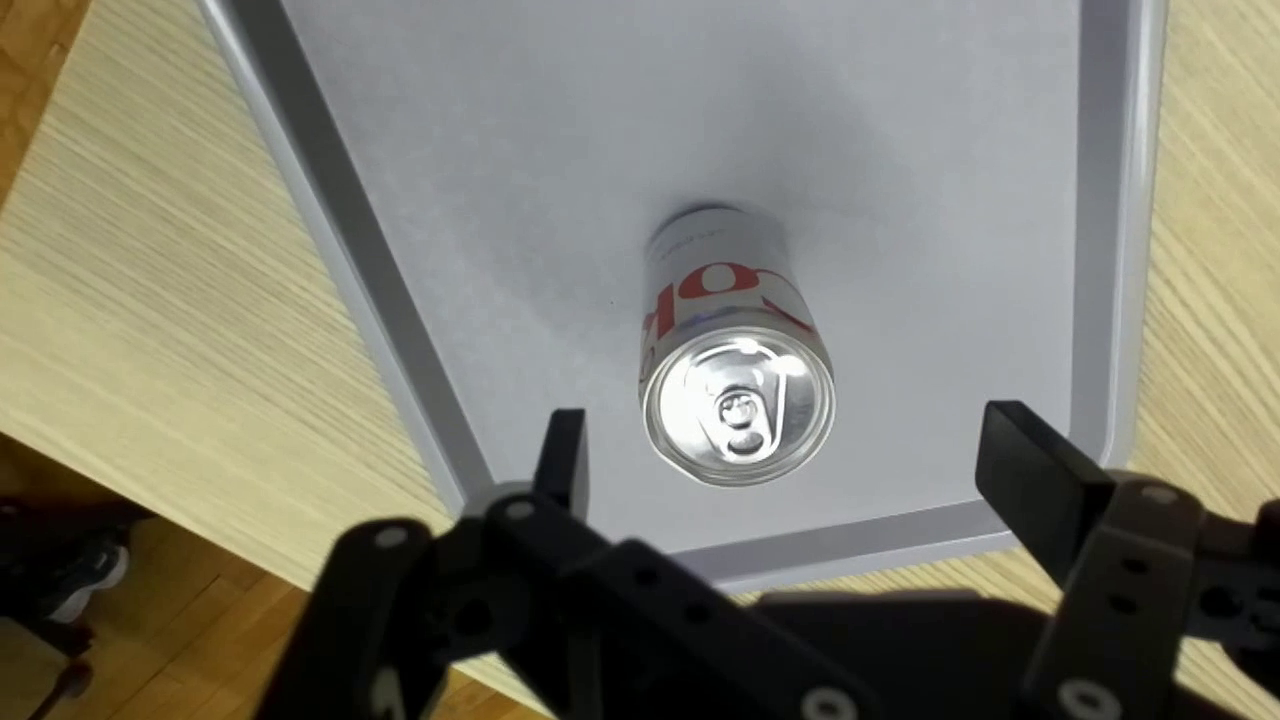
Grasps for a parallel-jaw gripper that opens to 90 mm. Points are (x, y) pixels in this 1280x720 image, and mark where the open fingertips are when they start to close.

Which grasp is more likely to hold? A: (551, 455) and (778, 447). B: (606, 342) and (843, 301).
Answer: B

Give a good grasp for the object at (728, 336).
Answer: [[610, 378], [853, 338]]

